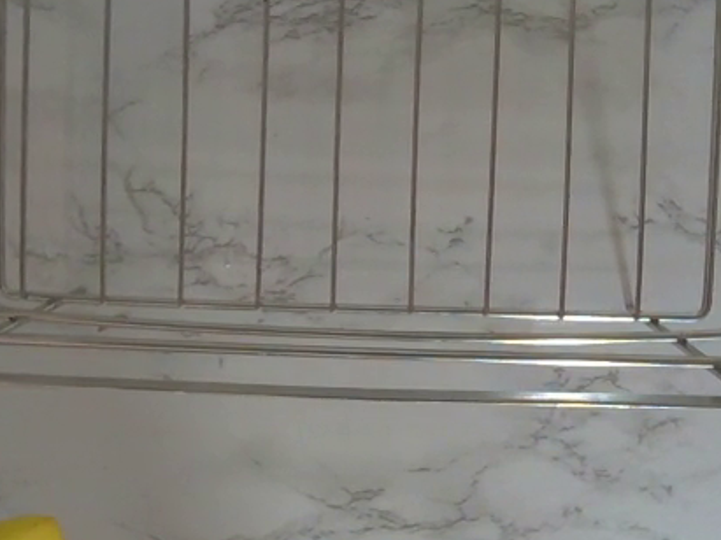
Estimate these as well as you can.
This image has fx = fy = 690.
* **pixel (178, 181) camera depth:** 298 mm
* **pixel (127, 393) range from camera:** 300 mm
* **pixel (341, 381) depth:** 297 mm
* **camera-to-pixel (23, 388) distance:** 302 mm
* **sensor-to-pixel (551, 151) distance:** 292 mm
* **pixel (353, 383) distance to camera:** 297 mm
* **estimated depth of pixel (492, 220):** 293 mm
